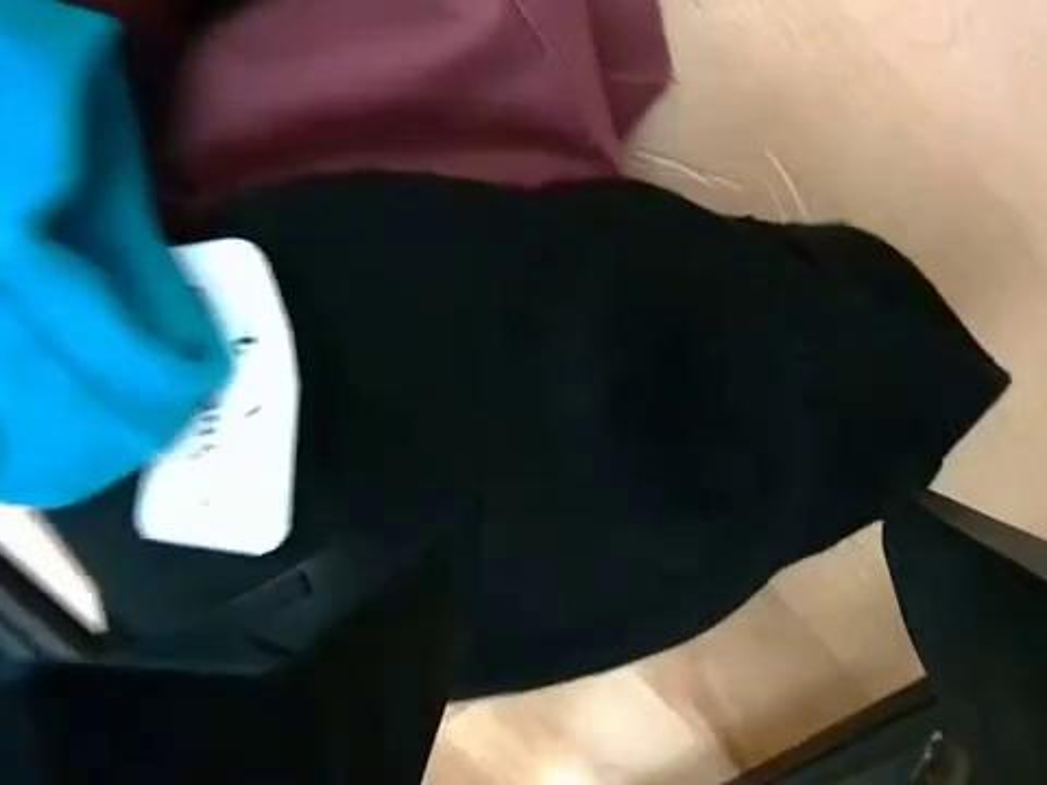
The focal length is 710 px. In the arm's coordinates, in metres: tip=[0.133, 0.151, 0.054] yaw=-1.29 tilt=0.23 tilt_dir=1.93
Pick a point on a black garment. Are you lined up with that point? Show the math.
Black garment: pixel (631, 371)
Spot straight below the gripper: (720, 430)
Gap right in the picture ≈ -0.018 m
Gap up in the picture ≈ 0.011 m
Picture right, in the arm's axes = (cos(yaw), sin(yaw)) = (cos(-1.29), sin(-1.29)) = (0.277, -0.961)
Picture up, in the arm's axes = (-sin(yaw), cos(yaw)) = (0.961, 0.277)
Move = gap right * picture right + gap up * picture up = -0.018 * (0.277, -0.961) + 0.011 * (0.961, 0.277) = (0.006, 0.020) m
Target = tip + move = (0.133, 0.151) + (0.006, 0.020) = (0.139, 0.171) m
Length of the move = sqrt(0.006^2 + 0.020^2) = 0.021 m
Lined up (within 0.02 m)? 0.021 >= 0.02, so no
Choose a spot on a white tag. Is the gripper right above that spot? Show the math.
White tag: pixel (238, 482)
Spot straight below the gripper: (720, 430)
Gap right in the picture ≈ -0.079 m
Gap up in the picture ≈ -0.002 m
Picture right, in the arm's axes = (cos(yaw), sin(yaw)) = (cos(-1.29), sin(-1.29)) = (0.277, -0.961)
Picture up, in the arm's axes = (-sin(yaw), cos(yaw)) = (0.961, 0.277)
Move = gap right * picture right + gap up * picture up = -0.079 * (0.277, -0.961) + (-0.002) * (0.961, 0.277) = (-0.024, 0.075) m
Target = tip + move = (0.133, 0.151) + (-0.024, 0.075) = (0.109, 0.226) m
Length of the move = sqrt((-0.024)^2 + 0.075^2) = 0.079 m
Lined up (within 0.02 m)? 0.079 >= 0.02, so no
